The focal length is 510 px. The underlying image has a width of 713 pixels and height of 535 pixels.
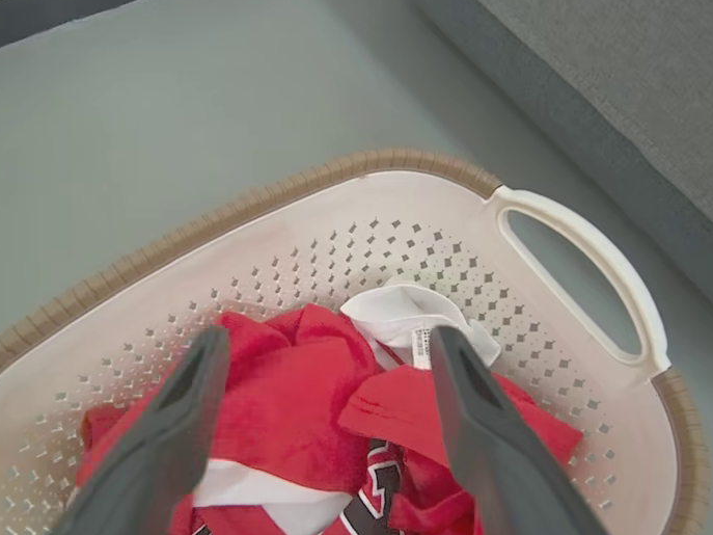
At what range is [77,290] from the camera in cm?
21.0

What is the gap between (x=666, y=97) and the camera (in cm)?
32.1

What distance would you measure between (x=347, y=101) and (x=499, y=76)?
0.445 ft

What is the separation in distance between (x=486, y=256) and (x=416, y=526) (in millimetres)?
151

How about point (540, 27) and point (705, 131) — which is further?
point (540, 27)

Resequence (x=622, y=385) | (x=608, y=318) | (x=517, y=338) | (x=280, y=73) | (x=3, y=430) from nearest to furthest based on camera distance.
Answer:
1. (x=3, y=430)
2. (x=622, y=385)
3. (x=517, y=338)
4. (x=608, y=318)
5. (x=280, y=73)

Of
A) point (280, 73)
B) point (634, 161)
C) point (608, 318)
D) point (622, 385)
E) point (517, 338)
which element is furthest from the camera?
point (280, 73)

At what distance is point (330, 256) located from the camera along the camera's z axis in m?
0.31

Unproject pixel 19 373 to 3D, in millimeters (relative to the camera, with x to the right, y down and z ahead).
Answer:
(-144, 45, 201)

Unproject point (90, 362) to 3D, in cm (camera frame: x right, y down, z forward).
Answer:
(-12.9, 4.6, 23.4)

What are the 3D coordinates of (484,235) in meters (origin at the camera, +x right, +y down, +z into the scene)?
(0.071, -0.017, 0.288)

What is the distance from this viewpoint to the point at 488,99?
0.51 m

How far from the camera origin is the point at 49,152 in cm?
40.6

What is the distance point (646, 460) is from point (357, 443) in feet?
0.46

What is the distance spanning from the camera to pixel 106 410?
0.26 metres

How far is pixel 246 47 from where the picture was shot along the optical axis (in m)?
0.49

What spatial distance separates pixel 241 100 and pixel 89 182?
151 mm

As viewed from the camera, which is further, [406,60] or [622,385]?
[406,60]

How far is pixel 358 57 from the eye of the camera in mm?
511

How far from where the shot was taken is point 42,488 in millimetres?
217

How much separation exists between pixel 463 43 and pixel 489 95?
7.9 centimetres

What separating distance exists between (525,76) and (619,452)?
28.3 centimetres

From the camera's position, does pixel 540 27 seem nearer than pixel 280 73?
Yes
